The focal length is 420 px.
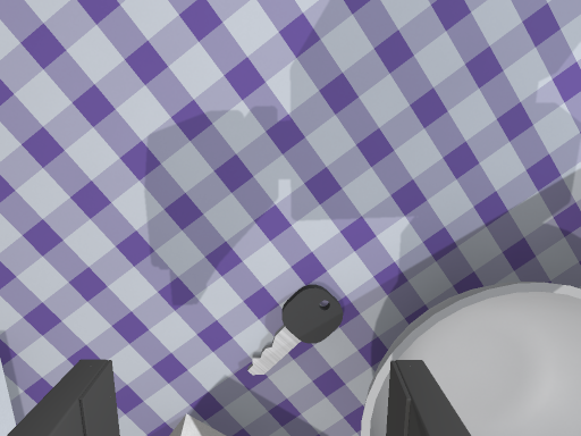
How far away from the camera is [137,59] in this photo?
0.434ft

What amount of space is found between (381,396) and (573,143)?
4.46 inches

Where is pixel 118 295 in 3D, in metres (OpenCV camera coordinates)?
(-0.062, 0.028, 0.152)

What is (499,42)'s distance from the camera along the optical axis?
138mm

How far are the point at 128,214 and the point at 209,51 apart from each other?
6.1 cm

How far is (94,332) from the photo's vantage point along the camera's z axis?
155 mm

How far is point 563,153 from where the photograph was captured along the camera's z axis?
0.489 ft

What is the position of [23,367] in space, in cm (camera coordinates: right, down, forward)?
(-10.0, 5.6, 15.7)

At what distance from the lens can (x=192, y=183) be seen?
143 millimetres

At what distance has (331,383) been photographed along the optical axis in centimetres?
16.7

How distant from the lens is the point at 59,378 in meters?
0.159

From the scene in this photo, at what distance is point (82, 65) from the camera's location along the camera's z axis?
132mm

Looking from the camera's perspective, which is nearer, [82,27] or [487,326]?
[82,27]

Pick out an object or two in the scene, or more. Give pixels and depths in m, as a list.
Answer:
- key (300,325): 0.156 m
- bowl (496,360): 0.164 m

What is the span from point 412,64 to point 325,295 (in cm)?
8.5

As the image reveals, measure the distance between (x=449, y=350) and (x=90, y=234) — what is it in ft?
0.458

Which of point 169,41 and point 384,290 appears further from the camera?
point 384,290
